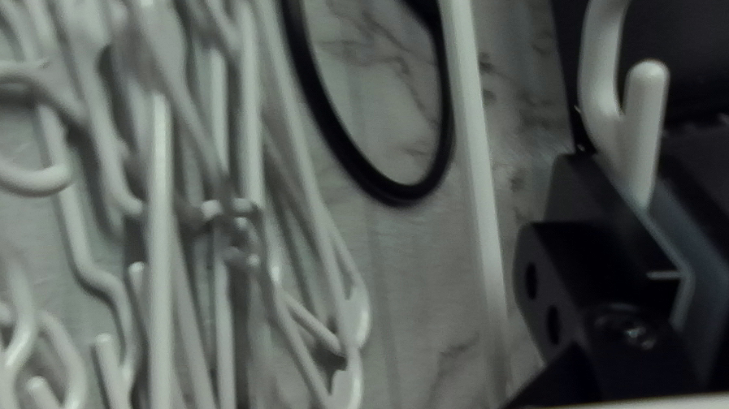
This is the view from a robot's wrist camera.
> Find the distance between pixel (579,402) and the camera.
4.0 inches
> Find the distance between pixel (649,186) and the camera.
5.7 inches
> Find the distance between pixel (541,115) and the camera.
28.4 inches
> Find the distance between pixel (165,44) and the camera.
11.8 inches
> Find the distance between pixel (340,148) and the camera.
15.9 inches
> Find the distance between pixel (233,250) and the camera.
12.5 inches
